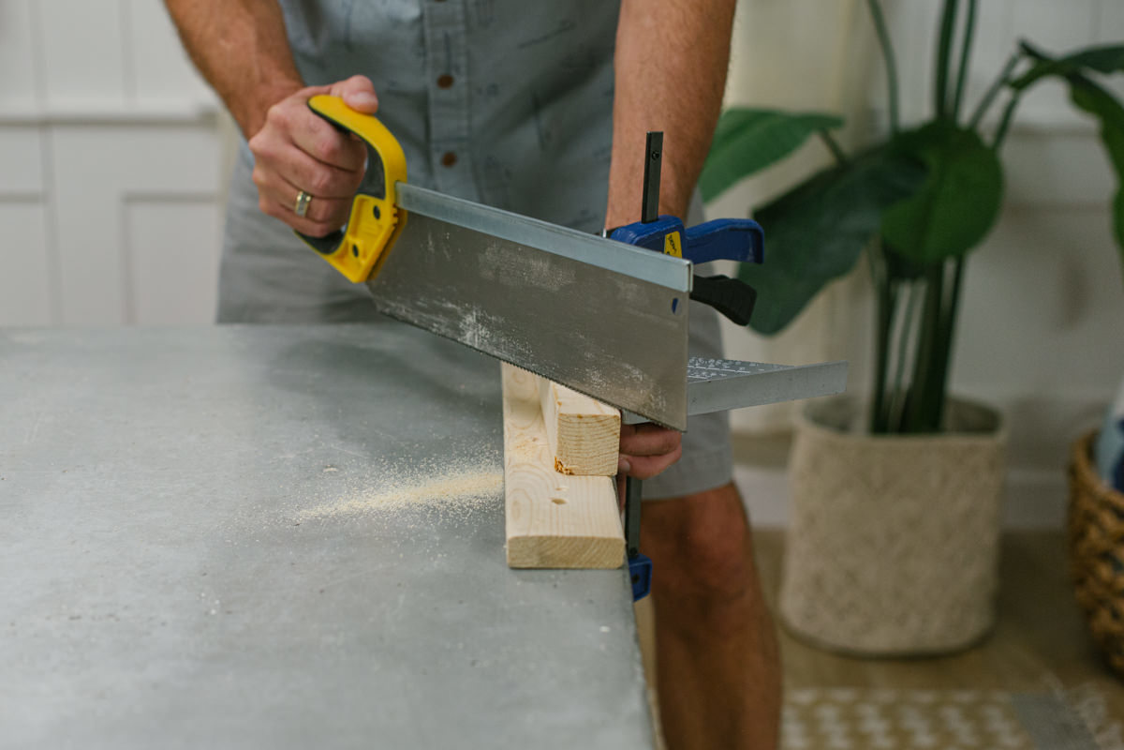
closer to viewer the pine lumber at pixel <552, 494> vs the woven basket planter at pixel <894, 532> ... The pine lumber.
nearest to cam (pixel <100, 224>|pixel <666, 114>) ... Pixel <666, 114>.
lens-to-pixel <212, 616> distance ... 0.90 metres.
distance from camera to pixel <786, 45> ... 2.46 metres.
